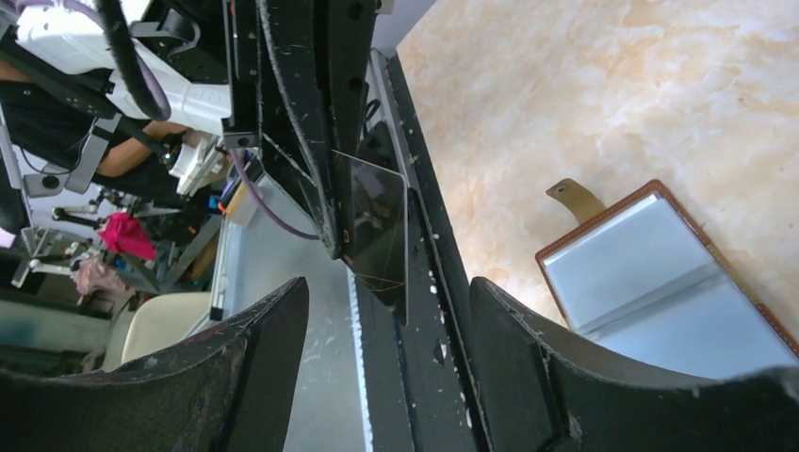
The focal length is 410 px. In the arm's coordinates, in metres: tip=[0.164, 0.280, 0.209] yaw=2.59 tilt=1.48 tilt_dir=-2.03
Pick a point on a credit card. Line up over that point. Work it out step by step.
Credit card: at (377, 236)
Where the gripper would land: (601, 375)
Offset right in the picture ~ -0.009 m
Offset up in the picture ~ 0.026 m
Picture right, in the arm's axes = (cos(yaw), sin(yaw)) = (cos(2.59), sin(2.59)) = (-0.852, 0.524)
Picture up, in the arm's axes = (-sin(yaw), cos(yaw)) = (-0.524, -0.852)
Move = offset right * picture right + offset up * picture up = -0.009 * (-0.852, 0.524) + 0.026 * (-0.524, -0.852) = (-0.006, -0.027) m
New position = tip + move = (0.164, 0.280) + (-0.006, -0.027) = (0.158, 0.253) m
Distance to move = sqrt((-0.006)**2 + (-0.027)**2) = 0.028 m
Lined up already (within 0.02 m)? 0.028 >= 0.02, so no
